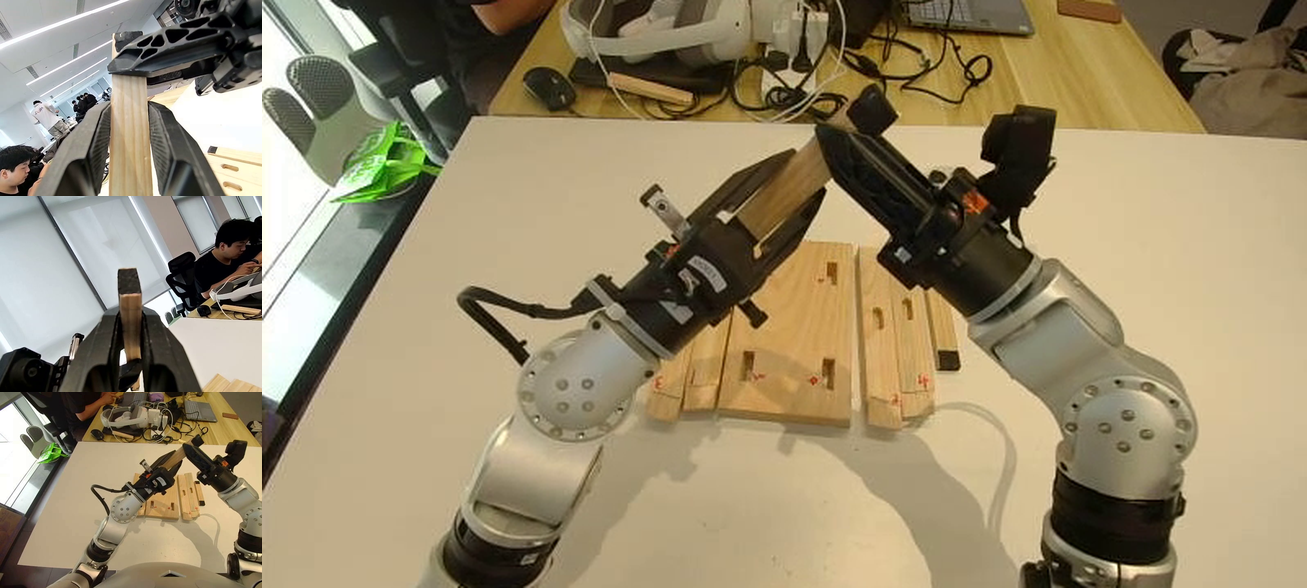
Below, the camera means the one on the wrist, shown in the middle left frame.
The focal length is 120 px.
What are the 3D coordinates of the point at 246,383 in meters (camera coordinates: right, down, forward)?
(0.235, 0.166, 0.246)

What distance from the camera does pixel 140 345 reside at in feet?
0.30

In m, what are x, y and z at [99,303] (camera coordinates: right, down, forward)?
(-0.386, 0.022, 1.543)

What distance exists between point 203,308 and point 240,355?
35.3 cm

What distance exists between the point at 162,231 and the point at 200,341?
1532 millimetres

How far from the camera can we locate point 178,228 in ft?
5.46

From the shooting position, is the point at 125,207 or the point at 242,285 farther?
the point at 125,207

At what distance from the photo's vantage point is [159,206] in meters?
1.60

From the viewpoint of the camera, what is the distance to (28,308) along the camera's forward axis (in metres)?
1.29

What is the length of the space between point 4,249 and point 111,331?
1858 mm

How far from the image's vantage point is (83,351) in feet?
0.20

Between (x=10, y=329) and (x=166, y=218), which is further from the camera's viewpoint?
(x=166, y=218)

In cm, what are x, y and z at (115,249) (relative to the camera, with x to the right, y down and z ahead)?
(-20.7, -71.8, 170.4)

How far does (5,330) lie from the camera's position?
121.0 centimetres

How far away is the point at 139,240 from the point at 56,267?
3.803 feet

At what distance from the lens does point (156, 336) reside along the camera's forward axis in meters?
0.06

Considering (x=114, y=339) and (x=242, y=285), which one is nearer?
(x=114, y=339)

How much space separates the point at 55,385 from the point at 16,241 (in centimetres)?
177.2

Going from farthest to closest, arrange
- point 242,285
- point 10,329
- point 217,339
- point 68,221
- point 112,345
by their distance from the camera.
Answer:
point 68,221 > point 10,329 > point 242,285 > point 217,339 > point 112,345

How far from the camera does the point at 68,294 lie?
4.719ft

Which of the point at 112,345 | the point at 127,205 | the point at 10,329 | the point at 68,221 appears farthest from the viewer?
the point at 127,205

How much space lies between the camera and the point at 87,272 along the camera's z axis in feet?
5.08
